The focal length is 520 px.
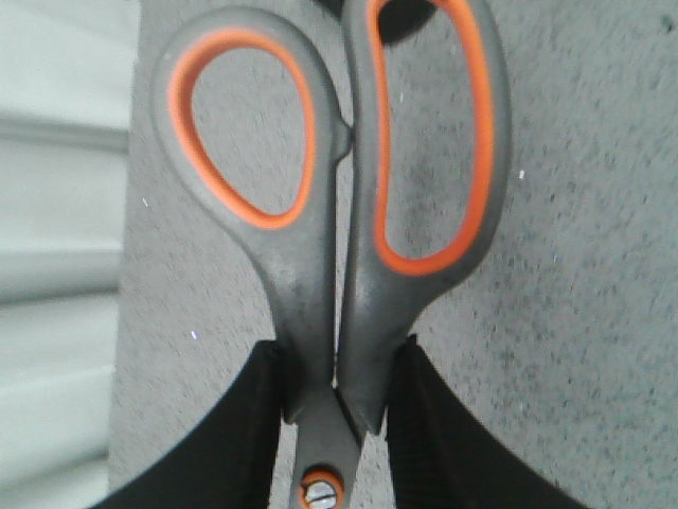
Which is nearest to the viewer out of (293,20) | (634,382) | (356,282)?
(356,282)

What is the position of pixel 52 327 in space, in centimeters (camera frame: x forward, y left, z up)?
(43.9, 23.9, -7.8)

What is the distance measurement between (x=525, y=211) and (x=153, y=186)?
0.325m

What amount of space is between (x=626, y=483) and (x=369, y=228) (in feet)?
0.875

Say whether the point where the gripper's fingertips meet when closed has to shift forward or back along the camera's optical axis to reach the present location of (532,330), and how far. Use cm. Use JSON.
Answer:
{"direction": "forward", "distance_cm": 19.5}

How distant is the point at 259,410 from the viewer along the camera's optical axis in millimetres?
83

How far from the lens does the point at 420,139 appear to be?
0.352m

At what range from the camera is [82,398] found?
0.480 m

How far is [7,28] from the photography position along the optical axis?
1.271ft

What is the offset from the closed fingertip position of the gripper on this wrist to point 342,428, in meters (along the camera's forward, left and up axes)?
(0.001, -0.001, -0.011)

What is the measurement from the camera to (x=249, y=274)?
417 millimetres

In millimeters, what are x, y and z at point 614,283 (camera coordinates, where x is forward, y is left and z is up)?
(291, -152, -28)

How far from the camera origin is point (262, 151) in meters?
0.417

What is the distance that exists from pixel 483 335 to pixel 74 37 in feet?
1.304

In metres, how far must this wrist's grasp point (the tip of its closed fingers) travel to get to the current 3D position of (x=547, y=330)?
0.227

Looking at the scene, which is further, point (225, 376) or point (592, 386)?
point (225, 376)

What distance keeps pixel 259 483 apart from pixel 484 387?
271 millimetres

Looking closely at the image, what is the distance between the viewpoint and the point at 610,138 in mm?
296

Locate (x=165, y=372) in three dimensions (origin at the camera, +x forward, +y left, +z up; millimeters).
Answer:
(457, 151, -121)

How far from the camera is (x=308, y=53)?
0.348 feet

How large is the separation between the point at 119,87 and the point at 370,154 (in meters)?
0.442

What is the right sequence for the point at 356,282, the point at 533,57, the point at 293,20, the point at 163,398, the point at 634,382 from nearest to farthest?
the point at 356,282
the point at 634,382
the point at 533,57
the point at 293,20
the point at 163,398

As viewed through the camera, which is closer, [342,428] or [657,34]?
[342,428]

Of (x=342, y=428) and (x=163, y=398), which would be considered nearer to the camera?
(x=342, y=428)

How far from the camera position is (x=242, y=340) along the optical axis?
0.418 metres

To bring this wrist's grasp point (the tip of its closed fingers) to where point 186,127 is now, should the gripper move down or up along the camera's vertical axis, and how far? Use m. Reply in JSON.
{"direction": "up", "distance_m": 0.055}

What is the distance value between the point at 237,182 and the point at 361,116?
0.331 m
